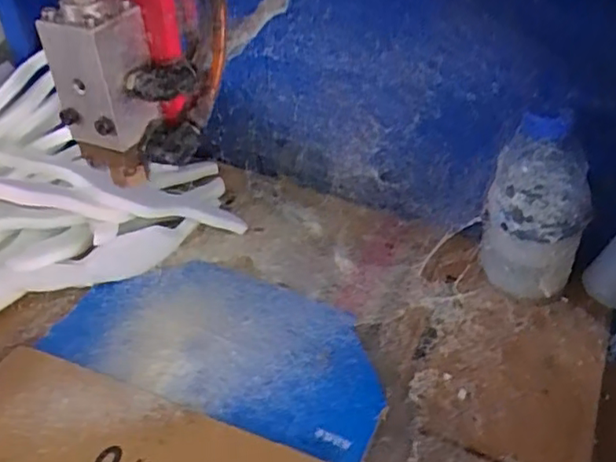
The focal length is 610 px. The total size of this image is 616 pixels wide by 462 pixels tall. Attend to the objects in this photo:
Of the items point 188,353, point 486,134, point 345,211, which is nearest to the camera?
point 188,353

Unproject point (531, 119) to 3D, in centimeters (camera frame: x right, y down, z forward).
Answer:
(18.7, -9.3, 50.5)

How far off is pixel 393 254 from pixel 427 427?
0.193 meters

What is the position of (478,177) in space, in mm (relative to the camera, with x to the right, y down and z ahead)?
(164, -52, 580)

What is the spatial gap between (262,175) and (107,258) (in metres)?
0.218

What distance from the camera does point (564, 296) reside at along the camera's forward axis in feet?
1.857

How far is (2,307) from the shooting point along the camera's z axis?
0.542 m

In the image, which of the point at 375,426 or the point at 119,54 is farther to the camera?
the point at 375,426

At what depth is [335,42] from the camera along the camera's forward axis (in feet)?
1.977

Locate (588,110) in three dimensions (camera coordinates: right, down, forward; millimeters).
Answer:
(227, -98, 490)

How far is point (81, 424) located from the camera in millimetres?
455

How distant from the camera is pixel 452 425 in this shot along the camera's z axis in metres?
0.469

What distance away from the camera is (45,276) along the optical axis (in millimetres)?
545

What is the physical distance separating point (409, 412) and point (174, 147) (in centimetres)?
29.0

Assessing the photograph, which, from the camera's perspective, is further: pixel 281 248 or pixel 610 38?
pixel 281 248

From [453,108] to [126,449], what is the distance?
16.19 inches

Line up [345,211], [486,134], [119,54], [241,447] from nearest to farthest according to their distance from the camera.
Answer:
[119,54] → [241,447] → [486,134] → [345,211]

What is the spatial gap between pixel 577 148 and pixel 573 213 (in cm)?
5.5

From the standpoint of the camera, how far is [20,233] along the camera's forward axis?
58.2 cm

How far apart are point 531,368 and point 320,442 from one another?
195mm

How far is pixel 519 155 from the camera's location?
0.510 metres

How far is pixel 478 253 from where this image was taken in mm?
579

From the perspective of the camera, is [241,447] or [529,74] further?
[529,74]
